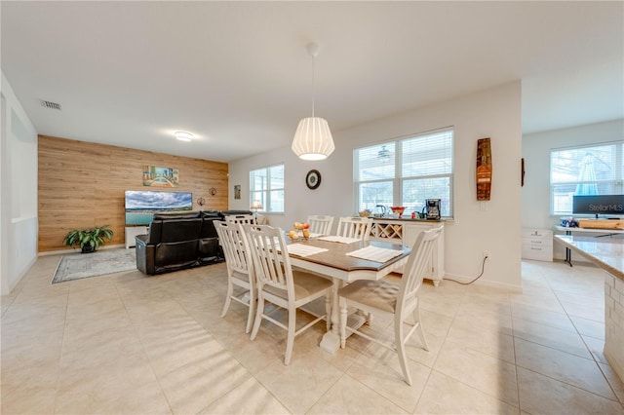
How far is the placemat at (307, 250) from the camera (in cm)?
196.2
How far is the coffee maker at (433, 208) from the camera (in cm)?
325.2
